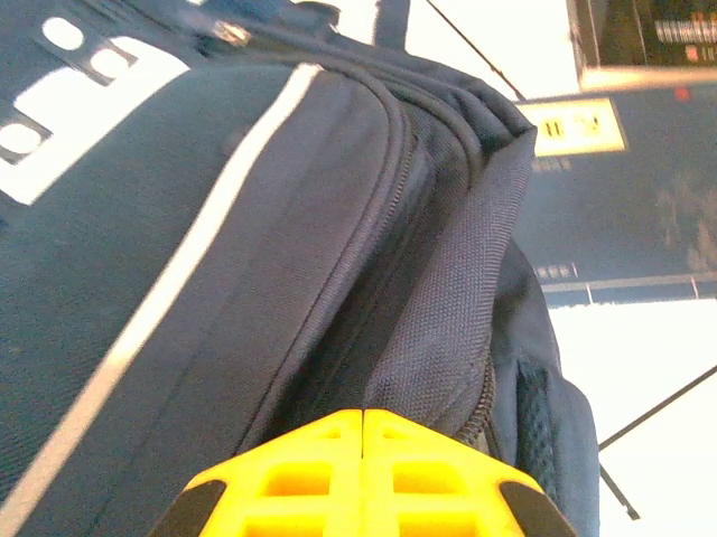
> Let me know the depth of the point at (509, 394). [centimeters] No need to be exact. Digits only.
17
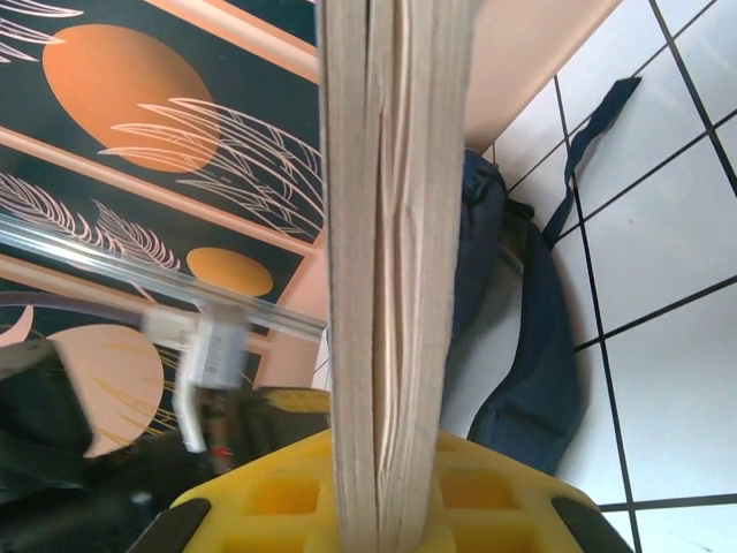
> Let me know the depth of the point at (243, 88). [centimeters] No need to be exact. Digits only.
57
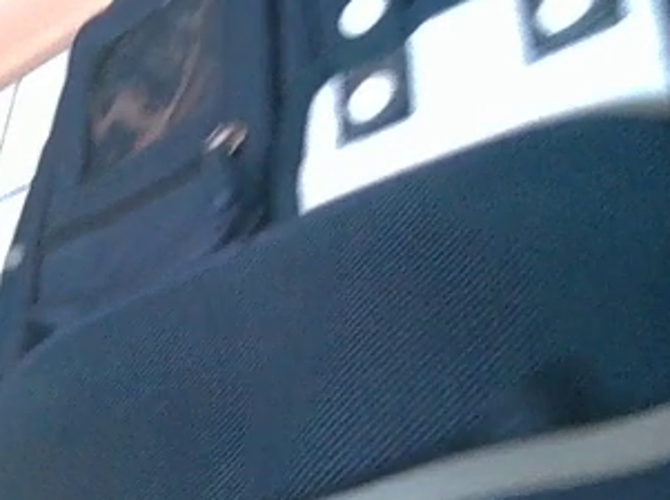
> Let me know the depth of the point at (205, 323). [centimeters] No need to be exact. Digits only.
24
